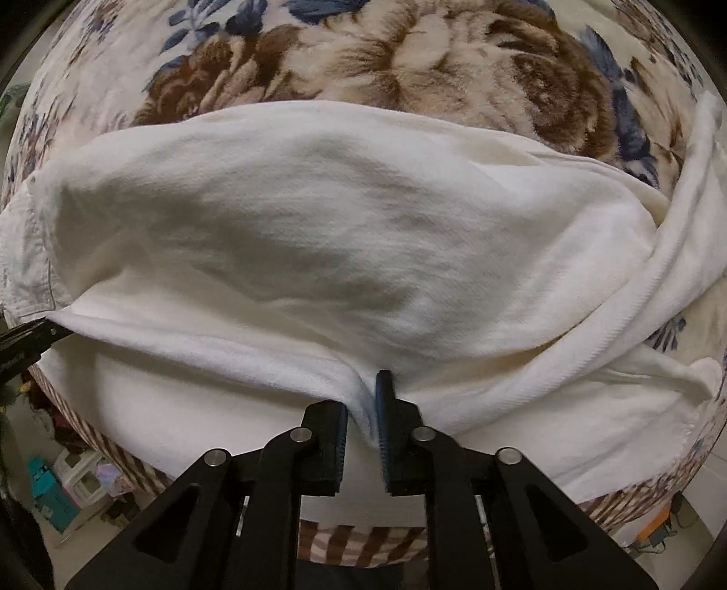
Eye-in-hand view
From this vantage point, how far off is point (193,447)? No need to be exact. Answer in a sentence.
In this image, the depth of point (193,447) is roughly 10 cm.
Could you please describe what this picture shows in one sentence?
A black gripper is holding a piece of white fabric that lies on a surface with a brown and blue floral pattern, while part of another black gripper is visible at the left edge.
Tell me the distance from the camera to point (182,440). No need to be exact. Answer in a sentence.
Along the camera's viewing axis, point (182,440) is 10 cm out.
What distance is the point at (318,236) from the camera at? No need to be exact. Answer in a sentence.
The point at (318,236) has a depth from the camera of 8 cm.
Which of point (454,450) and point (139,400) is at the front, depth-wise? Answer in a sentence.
Between point (454,450) and point (139,400), the one more in the foreground is point (454,450).
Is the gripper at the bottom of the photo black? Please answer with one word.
Yes
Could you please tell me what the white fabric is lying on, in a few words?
A floral-patterned surface
